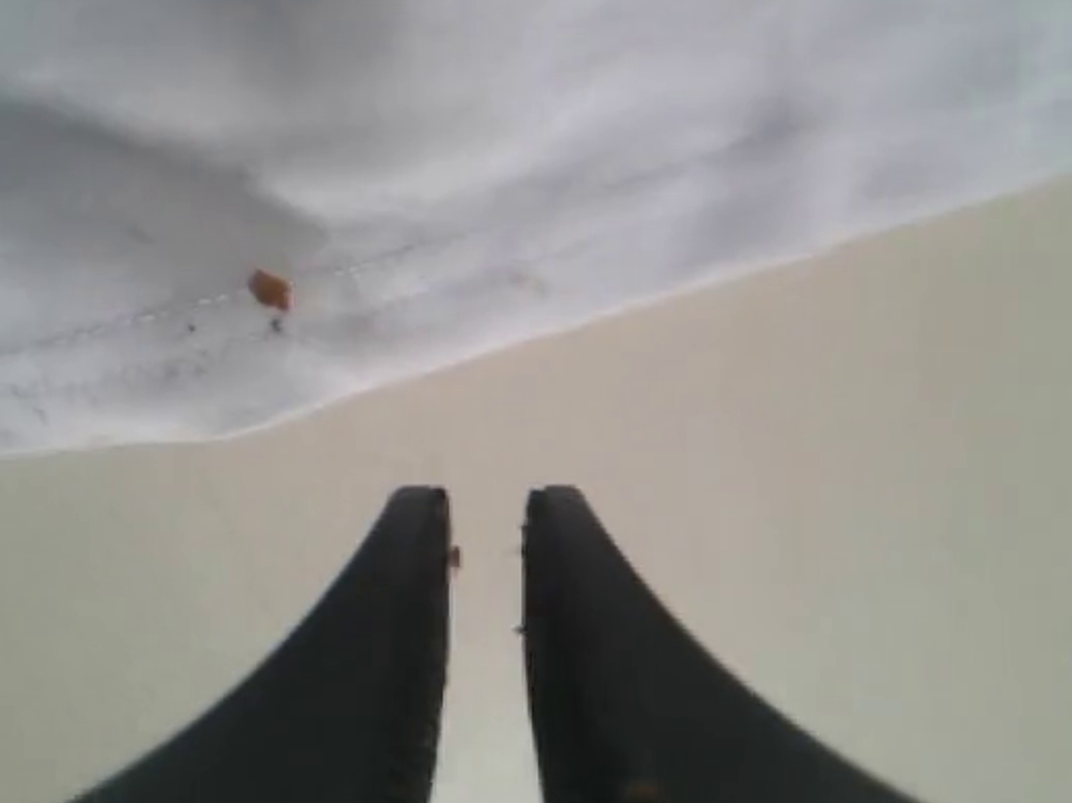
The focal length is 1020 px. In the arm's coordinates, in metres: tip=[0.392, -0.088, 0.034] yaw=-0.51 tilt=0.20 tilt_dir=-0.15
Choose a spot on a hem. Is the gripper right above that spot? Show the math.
Hem: at (443, 328)
Going straight down, the gripper lands at: (419, 373)
Offset right in the image ~ 0.005 m
Offset up in the image ~ 0.008 m
Image right, in the arm's axes = (cos(yaw), sin(yaw)) = (cos(-0.51), sin(-0.51)) = (0.873, -0.488)
Image up, in the arm's axes = (-sin(yaw), cos(yaw)) = (0.488, 0.873)
Move = offset right * image right + offset up * image up = 0.005 * (0.873, -0.488) + 0.008 * (0.488, 0.873) = (0.008, 0.005) m
Goal = tip + move = (0.392, -0.088) + (0.008, 0.005) = (0.400, -0.083) m
Distance to move = sqrt(0.008**2 + 0.005**2) = 0.009 m
Lined up (within 0.02 m)? 0.009 < 0.02, so yes
